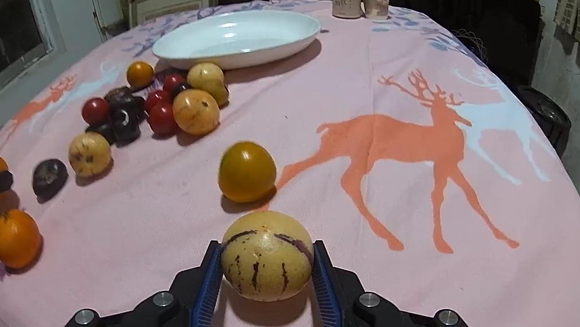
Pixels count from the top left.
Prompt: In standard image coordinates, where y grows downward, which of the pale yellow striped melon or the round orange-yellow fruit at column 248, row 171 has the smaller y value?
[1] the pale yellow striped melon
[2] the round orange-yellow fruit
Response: [2]

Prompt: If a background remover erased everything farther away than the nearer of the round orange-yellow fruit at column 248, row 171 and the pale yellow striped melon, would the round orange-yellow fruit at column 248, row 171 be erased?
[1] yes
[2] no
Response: [1]

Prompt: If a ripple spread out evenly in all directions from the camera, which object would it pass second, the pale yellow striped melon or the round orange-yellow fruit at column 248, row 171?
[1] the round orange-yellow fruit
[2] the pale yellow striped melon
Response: [1]

